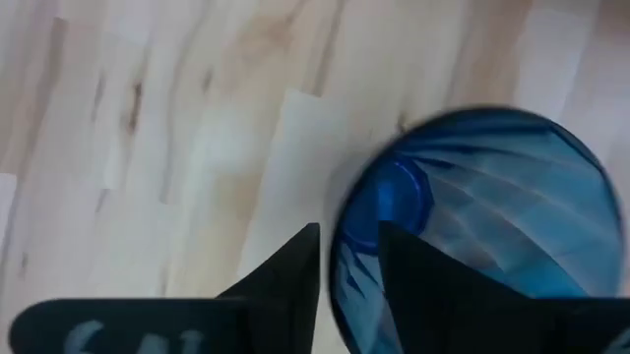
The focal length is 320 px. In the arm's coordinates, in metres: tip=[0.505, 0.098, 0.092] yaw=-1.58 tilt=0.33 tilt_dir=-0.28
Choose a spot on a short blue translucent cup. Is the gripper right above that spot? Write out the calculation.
Short blue translucent cup: at (488, 182)
Going straight down, the gripper lands at: (321, 207)
Error right in the picture ≈ 0.104 m
Error up in the picture ≈ 0.015 m
Picture right, in the arm's axes = (cos(yaw), sin(yaw)) = (cos(-1.58), sin(-1.58)) = (-0.009, -1.000)
Picture up, in the arm's axes = (-sin(yaw), cos(yaw)) = (1.000, -0.009)
Move = error right × picture right + error up × picture up = 0.104 × (-0.009, -1.000) + 0.015 × (1.000, -0.009) = (0.014, -0.104) m
Goal = tip + move = (0.505, 0.098) + (0.014, -0.104) = (0.519, -0.006) m
Length of the move = √(0.014² + (-0.104)²) = 0.105 m
Lined up (within 0.02 m)? 0.105 ≥ 0.02, so no
